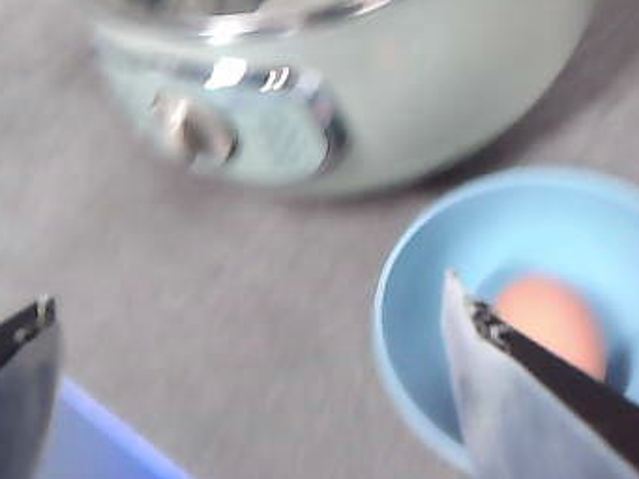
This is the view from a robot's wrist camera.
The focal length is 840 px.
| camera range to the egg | 31.5 centimeters |
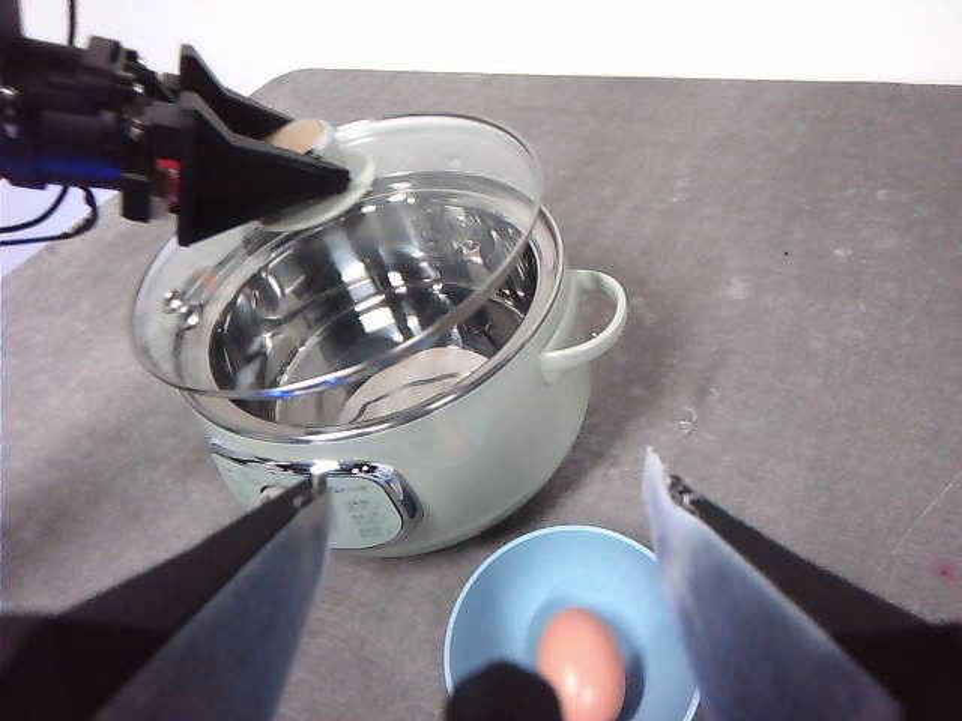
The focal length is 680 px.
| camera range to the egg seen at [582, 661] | 32.3 centimeters |
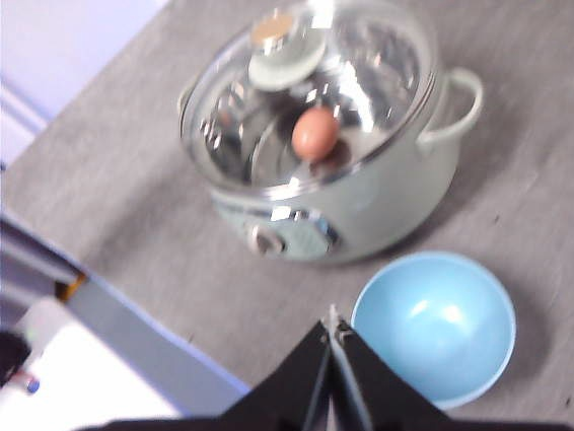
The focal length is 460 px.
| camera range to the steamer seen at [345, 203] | 35.6 centimeters |
